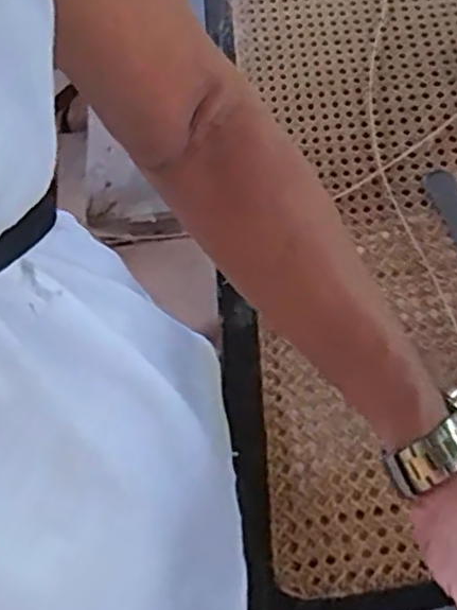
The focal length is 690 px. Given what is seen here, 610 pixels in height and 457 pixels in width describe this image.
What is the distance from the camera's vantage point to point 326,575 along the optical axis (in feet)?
1.694

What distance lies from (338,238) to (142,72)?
0.139 m

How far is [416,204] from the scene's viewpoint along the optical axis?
1.927 feet

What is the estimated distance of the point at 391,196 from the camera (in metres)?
0.592

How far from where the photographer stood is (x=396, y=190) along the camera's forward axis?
594 millimetres

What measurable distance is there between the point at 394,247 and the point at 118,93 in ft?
1.067

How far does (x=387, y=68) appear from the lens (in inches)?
25.10

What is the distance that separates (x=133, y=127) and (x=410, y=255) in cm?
30.7

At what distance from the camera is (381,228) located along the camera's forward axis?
1.925 feet

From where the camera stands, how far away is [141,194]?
730mm

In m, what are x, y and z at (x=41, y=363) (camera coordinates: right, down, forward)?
(-0.068, 0.019, 0.280)

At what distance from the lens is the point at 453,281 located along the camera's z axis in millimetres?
561

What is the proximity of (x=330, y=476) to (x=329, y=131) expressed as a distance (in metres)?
0.298

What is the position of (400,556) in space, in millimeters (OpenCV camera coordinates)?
(123, 171, 512)

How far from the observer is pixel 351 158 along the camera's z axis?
0.610 m

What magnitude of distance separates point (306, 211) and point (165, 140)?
0.085 meters

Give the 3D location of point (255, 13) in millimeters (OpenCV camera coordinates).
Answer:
(25, -302, 673)
